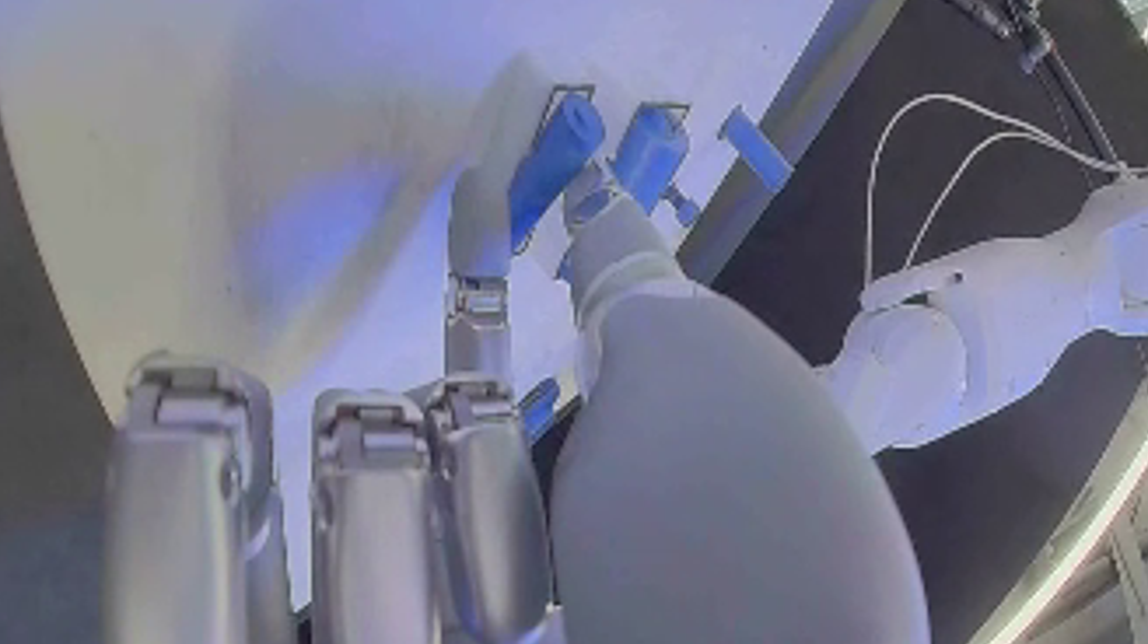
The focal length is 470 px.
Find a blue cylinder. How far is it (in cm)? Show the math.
Pixel: (652, 148)
Edge pixels: (620, 140), (675, 171)
Apparent size = sqrt((675 - 620)^2 + (171 - 140)^2) = 63 px
True size: about 2.0 cm
Distance from the camera = focal length * true size / apparent size = 470 * 2.0 / 63 = 14.9 cm
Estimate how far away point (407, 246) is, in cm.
13.3
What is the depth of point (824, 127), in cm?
62.9
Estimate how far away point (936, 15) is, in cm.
47.4
